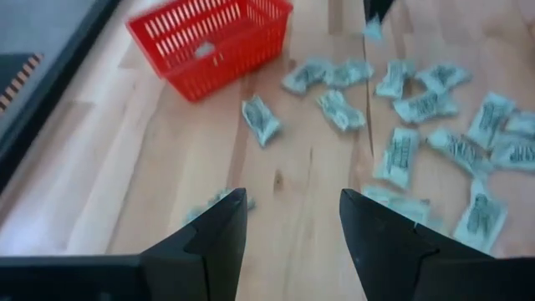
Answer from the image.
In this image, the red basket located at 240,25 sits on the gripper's left.
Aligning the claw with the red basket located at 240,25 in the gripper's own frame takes 4.9cm to the left and 9.1cm up.
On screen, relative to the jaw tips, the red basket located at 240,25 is higher.
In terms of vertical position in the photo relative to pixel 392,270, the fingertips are further up.
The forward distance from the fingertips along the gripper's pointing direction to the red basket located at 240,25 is 28.5cm.
